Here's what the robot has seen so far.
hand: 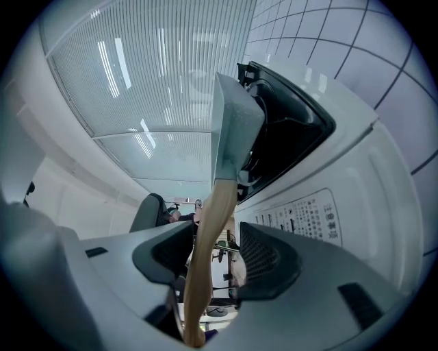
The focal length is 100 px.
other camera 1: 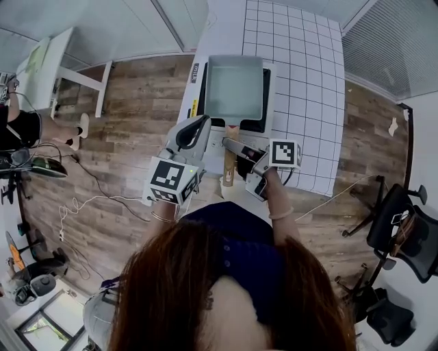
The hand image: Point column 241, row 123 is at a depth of 0.2ft.
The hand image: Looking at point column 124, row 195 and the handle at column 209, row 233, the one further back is point column 124, row 195.
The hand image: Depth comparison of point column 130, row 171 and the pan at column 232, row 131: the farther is point column 130, row 171.
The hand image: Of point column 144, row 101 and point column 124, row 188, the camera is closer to point column 144, row 101.
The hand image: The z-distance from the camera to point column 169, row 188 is 7.1ft.
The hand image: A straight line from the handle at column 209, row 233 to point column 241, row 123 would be 0.3ft long.
